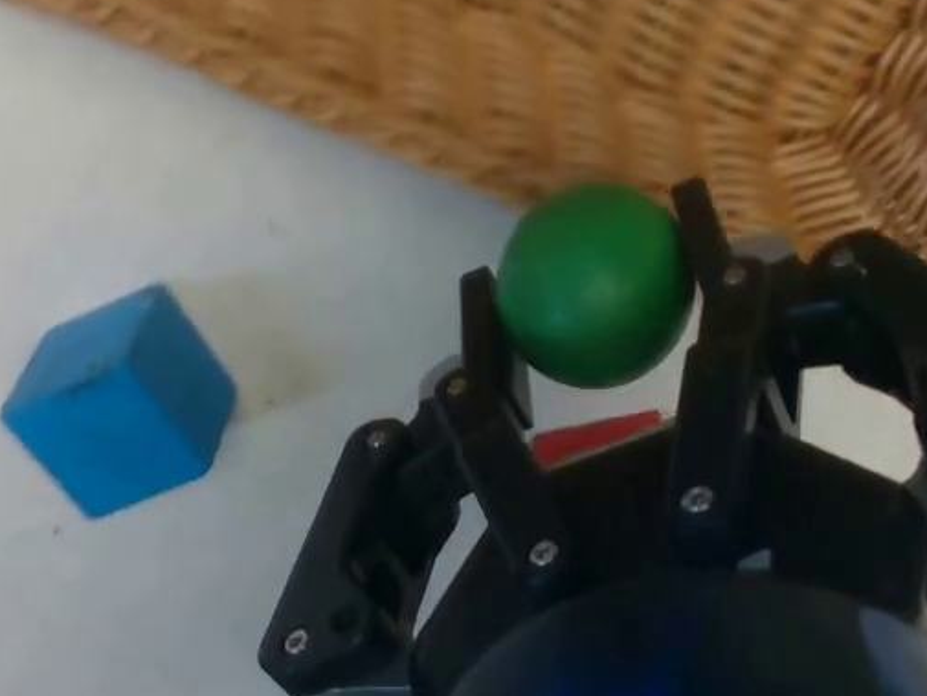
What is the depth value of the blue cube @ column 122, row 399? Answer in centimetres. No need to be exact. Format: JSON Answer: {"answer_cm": 35}
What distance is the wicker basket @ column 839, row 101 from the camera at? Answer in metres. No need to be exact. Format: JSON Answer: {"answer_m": 0.33}
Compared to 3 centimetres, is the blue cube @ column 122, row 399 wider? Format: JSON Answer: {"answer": true}
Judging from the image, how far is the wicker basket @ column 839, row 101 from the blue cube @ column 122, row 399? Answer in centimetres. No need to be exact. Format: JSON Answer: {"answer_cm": 23}
